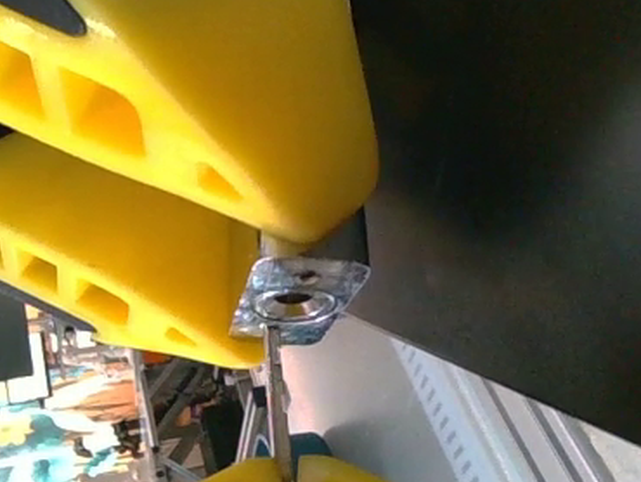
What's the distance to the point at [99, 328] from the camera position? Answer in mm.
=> 118
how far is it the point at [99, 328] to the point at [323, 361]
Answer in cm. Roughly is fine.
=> 60
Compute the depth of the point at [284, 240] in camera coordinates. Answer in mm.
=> 82
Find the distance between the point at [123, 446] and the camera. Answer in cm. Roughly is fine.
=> 378
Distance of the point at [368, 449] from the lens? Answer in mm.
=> 625
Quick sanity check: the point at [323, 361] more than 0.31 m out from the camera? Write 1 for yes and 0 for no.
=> 1
